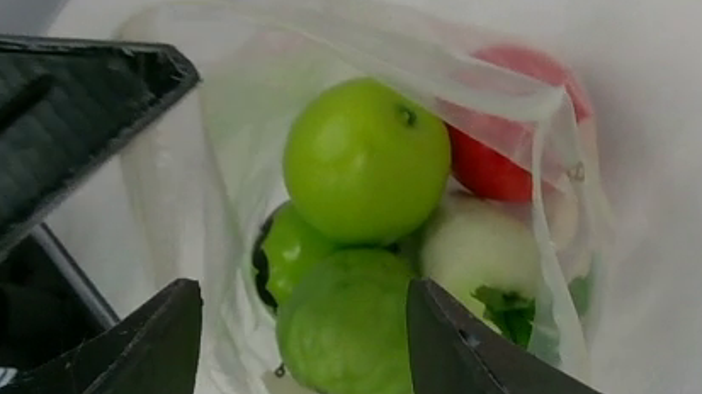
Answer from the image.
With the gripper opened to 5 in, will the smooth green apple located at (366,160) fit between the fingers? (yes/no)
Yes.
